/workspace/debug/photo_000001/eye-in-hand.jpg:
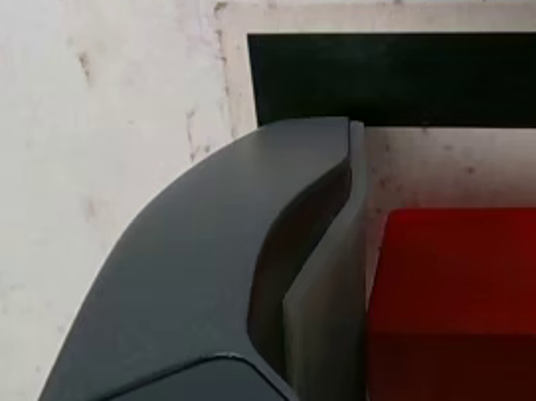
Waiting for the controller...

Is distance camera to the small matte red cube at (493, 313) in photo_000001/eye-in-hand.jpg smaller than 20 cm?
yes
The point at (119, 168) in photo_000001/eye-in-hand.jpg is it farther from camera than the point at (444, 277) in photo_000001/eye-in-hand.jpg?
yes
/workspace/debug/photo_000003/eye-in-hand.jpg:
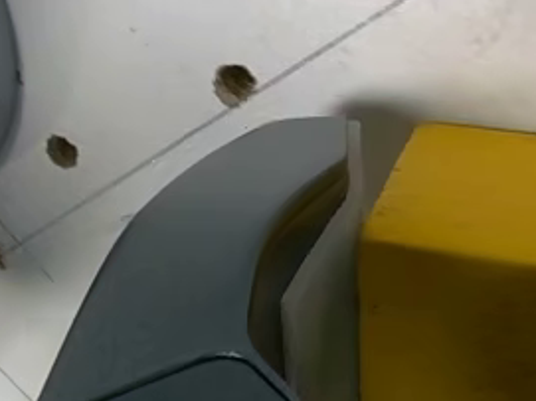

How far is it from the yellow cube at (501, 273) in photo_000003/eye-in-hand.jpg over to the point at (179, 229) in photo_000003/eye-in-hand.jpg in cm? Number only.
4.3
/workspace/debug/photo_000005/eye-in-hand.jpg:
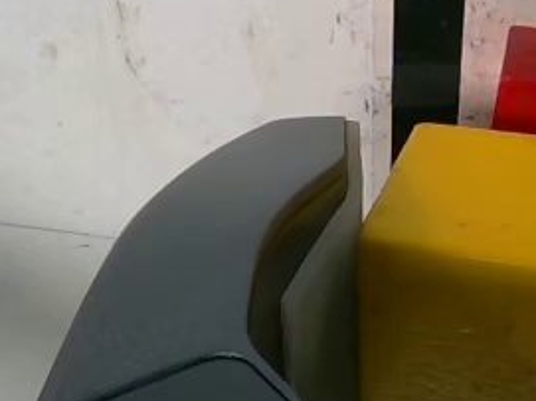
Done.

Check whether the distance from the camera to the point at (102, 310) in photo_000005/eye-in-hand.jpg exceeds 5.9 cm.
yes
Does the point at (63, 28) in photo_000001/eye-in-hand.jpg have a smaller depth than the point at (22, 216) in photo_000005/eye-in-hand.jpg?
yes
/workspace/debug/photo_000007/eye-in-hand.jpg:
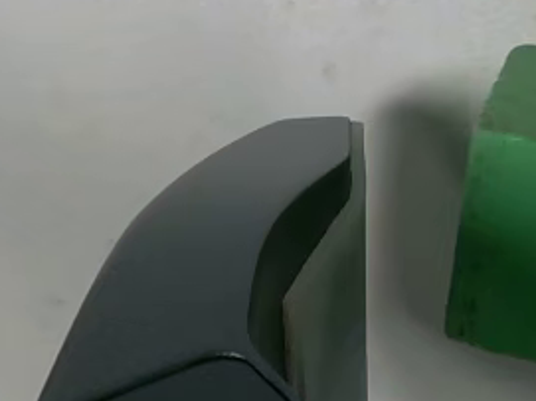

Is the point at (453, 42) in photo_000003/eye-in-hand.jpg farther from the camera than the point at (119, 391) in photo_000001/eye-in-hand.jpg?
yes
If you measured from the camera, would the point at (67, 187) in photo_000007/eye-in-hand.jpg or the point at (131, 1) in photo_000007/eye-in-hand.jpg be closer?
point at (131, 1) in photo_000007/eye-in-hand.jpg
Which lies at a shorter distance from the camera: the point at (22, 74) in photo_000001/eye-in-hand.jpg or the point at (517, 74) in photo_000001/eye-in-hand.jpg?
point at (517, 74) in photo_000001/eye-in-hand.jpg
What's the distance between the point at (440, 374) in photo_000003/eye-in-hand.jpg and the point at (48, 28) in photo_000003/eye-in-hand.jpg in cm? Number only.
10.6
